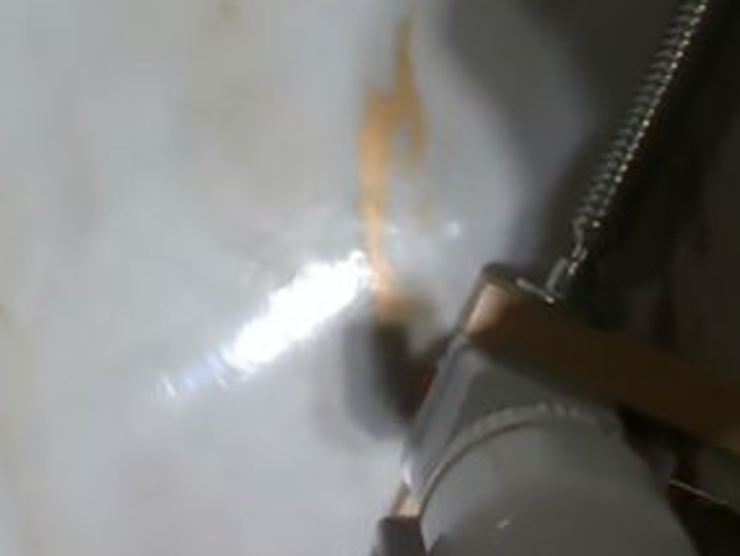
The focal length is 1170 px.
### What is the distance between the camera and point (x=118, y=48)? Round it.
Depth: 31 cm.

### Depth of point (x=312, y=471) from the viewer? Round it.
The camera is 32 cm from point (x=312, y=471).

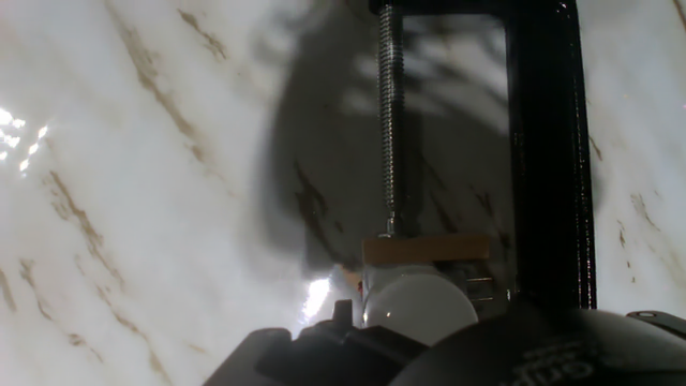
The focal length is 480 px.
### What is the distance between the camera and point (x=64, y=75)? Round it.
Depth: 32 cm.

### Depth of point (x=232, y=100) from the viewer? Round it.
The camera is 32 cm from point (x=232, y=100).

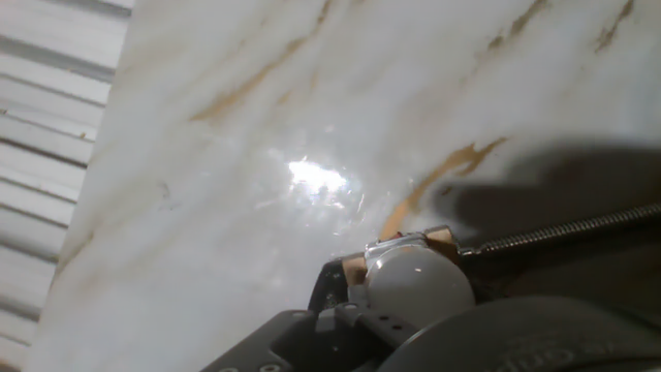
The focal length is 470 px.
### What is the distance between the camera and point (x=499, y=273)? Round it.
Depth: 31 cm.

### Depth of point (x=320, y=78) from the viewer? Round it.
The camera is 32 cm from point (x=320, y=78).

